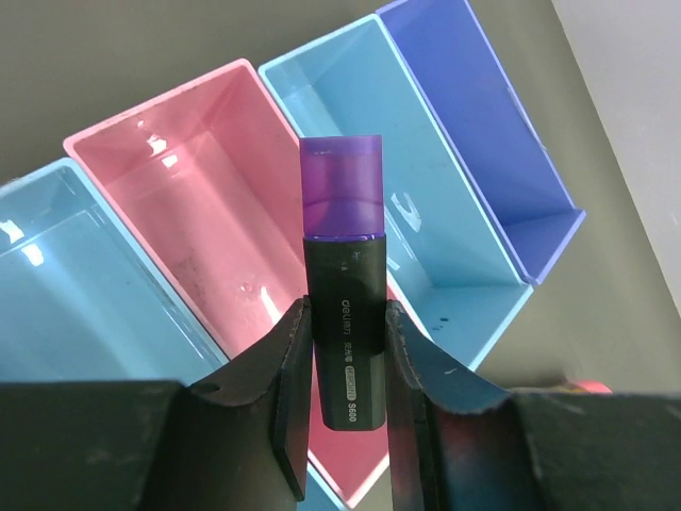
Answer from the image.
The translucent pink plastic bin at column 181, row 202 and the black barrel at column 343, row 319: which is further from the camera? translucent pink plastic bin
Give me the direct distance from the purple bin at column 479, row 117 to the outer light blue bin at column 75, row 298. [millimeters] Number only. 254
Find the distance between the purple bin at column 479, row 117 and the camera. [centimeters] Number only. 27.5
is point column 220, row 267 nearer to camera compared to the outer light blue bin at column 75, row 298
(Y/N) N
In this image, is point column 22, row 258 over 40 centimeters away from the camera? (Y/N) N
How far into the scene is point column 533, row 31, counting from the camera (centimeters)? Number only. 39.0
